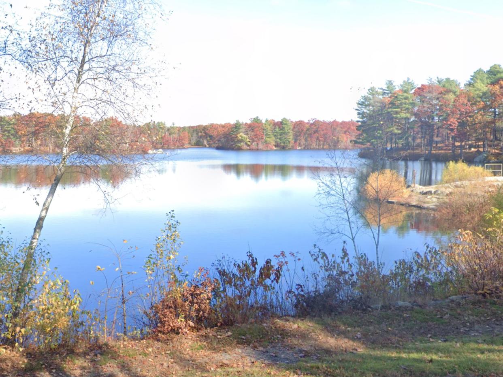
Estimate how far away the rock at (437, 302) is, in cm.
856.2
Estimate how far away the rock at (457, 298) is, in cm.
873.4
